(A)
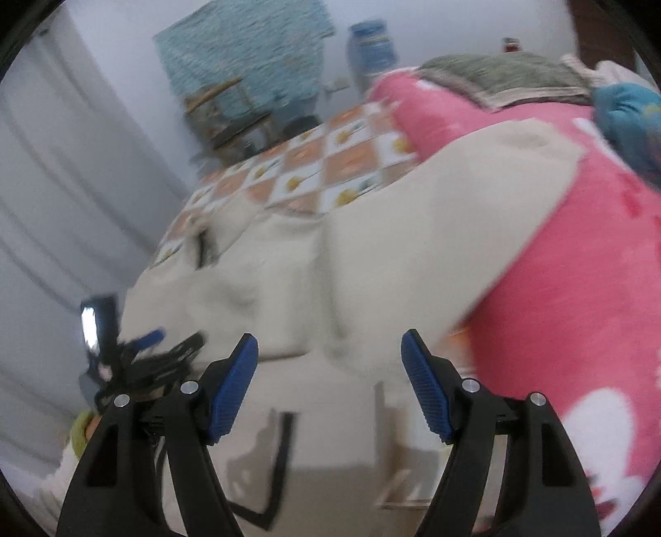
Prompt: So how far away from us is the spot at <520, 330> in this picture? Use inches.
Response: 5.3 inches

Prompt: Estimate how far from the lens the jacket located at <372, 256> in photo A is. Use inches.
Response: 8.9 inches

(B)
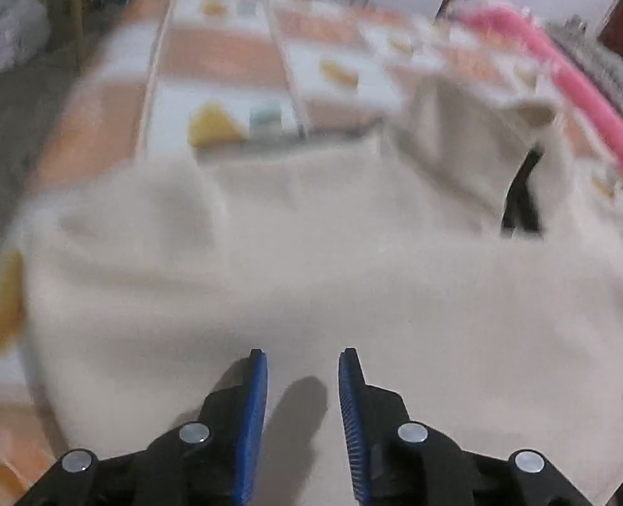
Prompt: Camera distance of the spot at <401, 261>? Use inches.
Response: 7.1 inches

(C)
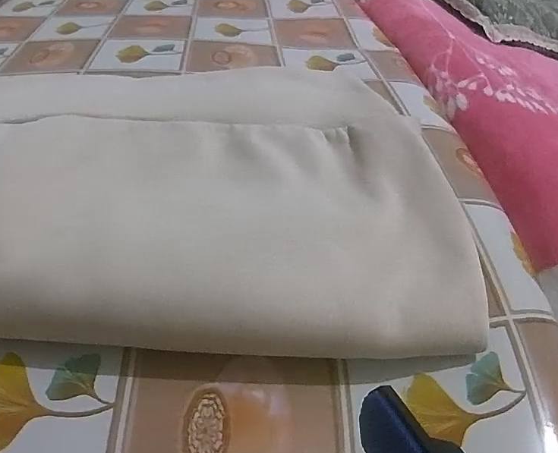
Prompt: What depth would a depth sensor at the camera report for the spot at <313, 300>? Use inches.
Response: 8.1 inches

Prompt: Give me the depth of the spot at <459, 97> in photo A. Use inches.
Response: 14.1 inches

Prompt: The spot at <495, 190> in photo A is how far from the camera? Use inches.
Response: 7.9 inches

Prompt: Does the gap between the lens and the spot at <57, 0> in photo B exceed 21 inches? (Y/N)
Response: Y

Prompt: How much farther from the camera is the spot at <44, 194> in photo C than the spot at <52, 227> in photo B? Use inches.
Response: 3.2 inches

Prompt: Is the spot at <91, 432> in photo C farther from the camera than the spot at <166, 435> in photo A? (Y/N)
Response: Y

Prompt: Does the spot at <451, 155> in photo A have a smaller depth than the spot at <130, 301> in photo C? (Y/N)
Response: N

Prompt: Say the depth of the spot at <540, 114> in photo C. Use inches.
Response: 16.3 inches

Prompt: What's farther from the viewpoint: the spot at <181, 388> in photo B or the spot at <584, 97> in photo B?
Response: the spot at <584, 97> in photo B

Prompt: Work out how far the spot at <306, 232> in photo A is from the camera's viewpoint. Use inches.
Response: 12.4 inches

